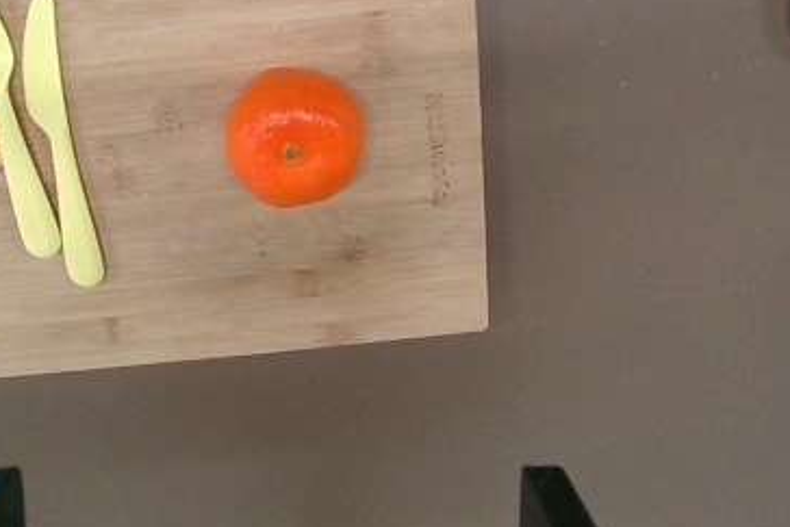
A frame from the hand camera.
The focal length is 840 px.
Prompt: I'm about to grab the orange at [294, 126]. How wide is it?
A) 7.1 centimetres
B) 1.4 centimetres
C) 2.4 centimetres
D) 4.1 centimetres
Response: A

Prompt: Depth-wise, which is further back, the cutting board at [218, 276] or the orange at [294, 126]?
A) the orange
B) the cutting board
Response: B

